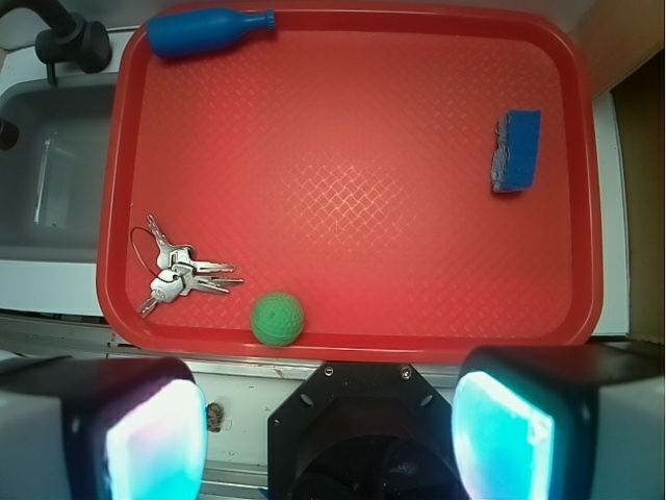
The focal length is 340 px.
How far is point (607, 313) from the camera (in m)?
0.283
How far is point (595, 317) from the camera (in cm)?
27.4
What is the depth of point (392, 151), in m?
0.299
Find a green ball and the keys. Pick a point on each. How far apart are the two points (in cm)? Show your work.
Green ball: pixel (277, 317), depth ≈ 26.0 cm
Keys: pixel (173, 277), depth ≈ 28.5 cm
Offset across the image ≈ 9.4 cm
Depth offset = 28.5 − 26.0 = 2.5 cm
Straight-line distance = √(offset across the image² + depth offset²) = √(9.4² + 2.5²) = 9.7 cm
